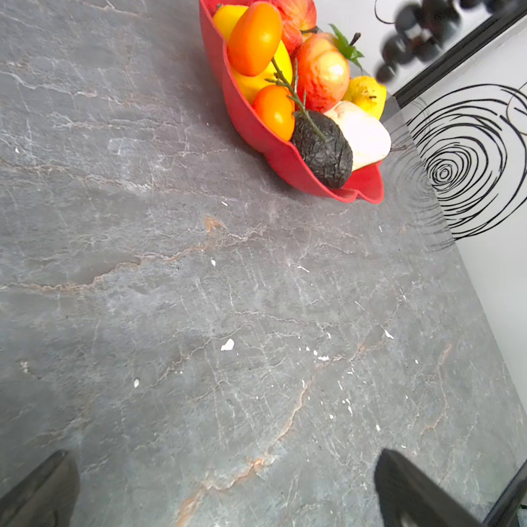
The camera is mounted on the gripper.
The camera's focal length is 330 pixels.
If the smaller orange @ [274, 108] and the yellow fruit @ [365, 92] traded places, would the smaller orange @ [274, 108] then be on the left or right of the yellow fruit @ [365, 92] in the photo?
right

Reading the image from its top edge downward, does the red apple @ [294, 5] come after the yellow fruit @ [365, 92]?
no

